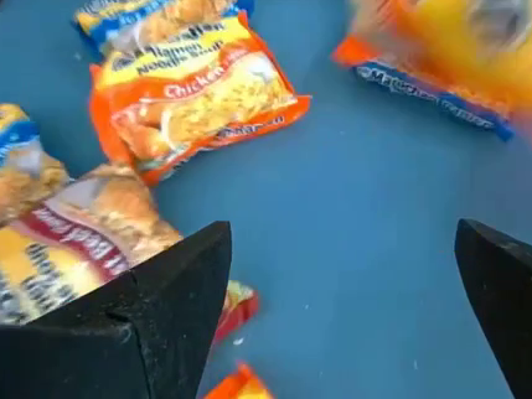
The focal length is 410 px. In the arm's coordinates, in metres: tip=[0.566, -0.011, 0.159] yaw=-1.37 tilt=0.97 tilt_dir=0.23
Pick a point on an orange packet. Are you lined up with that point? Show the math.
Orange packet: at (191, 96)
Going straight down, the gripper lands at: (342, 354)
Error right in the image ≈ -0.098 m
Error up in the image ≈ 0.158 m
Image right, in the arm's axes = (cos(yaw), sin(yaw)) = (cos(-1.37), sin(-1.37)) = (0.199, -0.980)
Image up, in the arm's axes = (-sin(yaw), cos(yaw)) = (0.980, 0.199)
Move = error right · image right + error up · image up = -0.098 · (0.199, -0.980) + 0.158 · (0.980, 0.199) = (0.135, 0.127) m
New position = tip + move = (0.566, -0.011) + (0.135, 0.127) = (0.701, 0.116) m
Length of the move = √(0.135² + 0.127²) = 0.185 m
Lined up (within 0.02 m)? 0.185 ≥ 0.02, so no
